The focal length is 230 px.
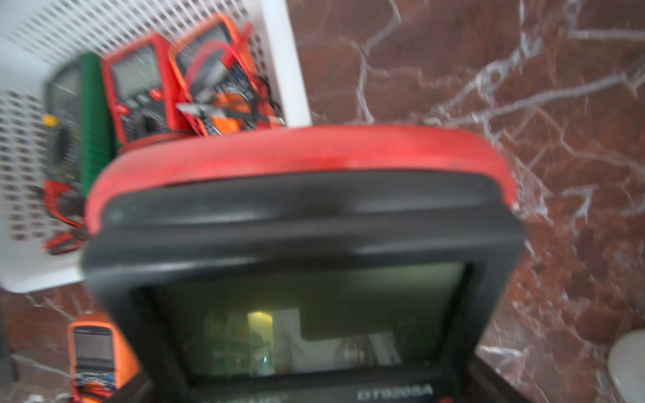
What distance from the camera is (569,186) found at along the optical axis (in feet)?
0.715

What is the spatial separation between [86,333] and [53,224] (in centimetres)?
13.6

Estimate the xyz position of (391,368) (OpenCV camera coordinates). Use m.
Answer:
(0.021, 0.042, 0.061)

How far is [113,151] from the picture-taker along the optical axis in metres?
0.257

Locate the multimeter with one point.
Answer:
(300, 216)

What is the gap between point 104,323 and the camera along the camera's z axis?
0.285 metres

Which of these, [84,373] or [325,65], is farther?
[84,373]

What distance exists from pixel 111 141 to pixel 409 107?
33.5 centimetres

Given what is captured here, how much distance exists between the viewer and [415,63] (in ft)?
0.802

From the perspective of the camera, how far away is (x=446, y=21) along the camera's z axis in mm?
238

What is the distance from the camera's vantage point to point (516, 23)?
225 mm

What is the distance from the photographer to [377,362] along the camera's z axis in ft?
0.202

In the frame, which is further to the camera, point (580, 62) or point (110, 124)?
point (110, 124)

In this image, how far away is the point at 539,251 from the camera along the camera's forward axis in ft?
0.735

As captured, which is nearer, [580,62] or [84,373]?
[580,62]

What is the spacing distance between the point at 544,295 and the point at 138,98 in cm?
46.5

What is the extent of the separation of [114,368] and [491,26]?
56.2cm

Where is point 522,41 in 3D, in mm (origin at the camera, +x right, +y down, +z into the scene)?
(206, -149, 224)
